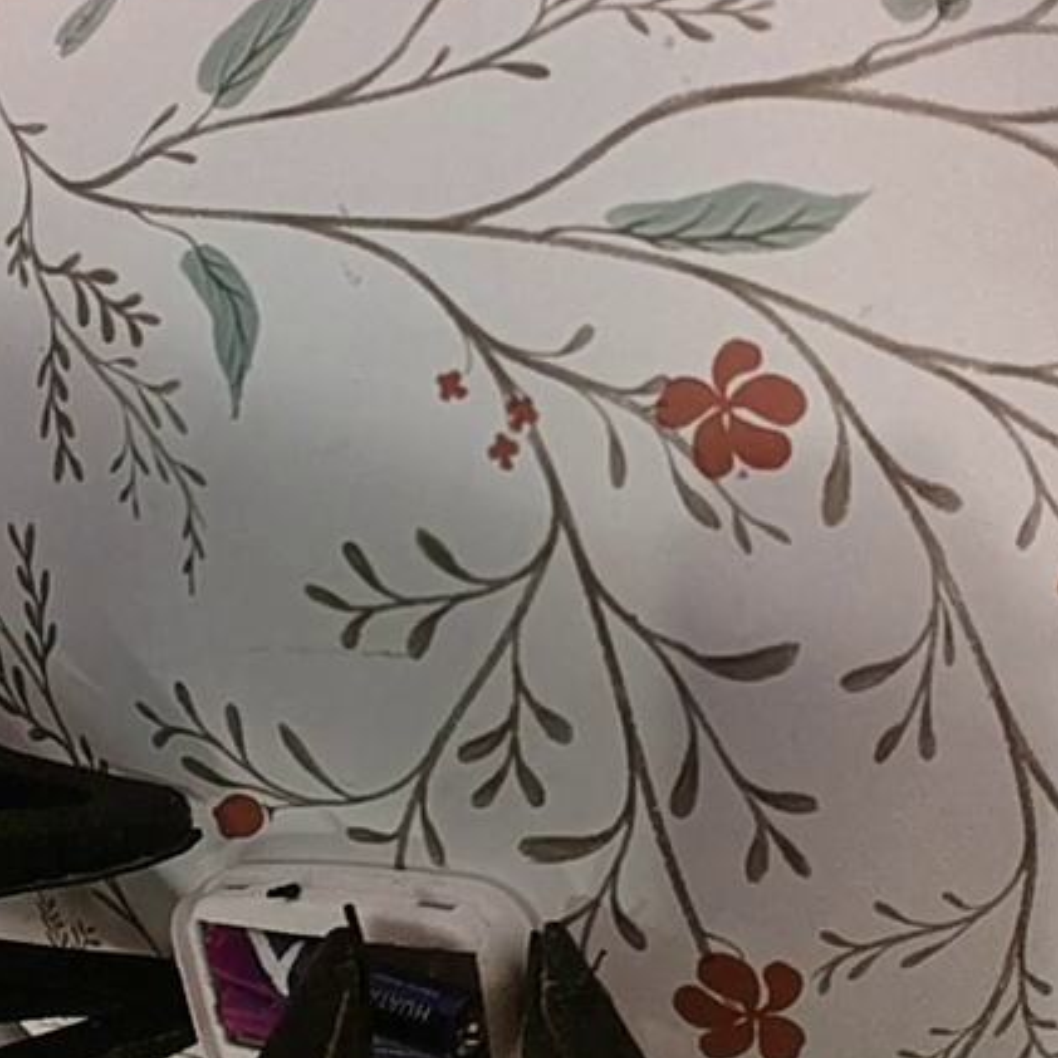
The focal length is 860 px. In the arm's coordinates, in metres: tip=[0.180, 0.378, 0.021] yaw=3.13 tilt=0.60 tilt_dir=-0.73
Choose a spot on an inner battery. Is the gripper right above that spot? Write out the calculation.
Inner battery: at (420, 988)
Going straight down, the gripper lands at: (489, 912)
Gap right in the picture ≈ -0.003 m
Gap up in the picture ≈ -0.005 m
Picture right, in the arm's axes = (cos(yaw), sin(yaw)) = (cos(3.13), sin(3.13)) = (-1.000, 0.012)
Picture up, in the arm's axes = (-sin(yaw), cos(yaw)) = (-0.012, -1.000)
Move = gap right × picture right + gap up × picture up = -0.003 × (-1.000, 0.012) + (-0.005) × (-0.012, -1.000) = (0.003, 0.005) m
New position = tip + move = (0.180, 0.378) + (0.003, 0.005) = (0.183, 0.383) m
Distance to move = √(0.003² + 0.005²) = 0.006 m
Lined up (within 0.02 m)? 0.006 < 0.02, so yes
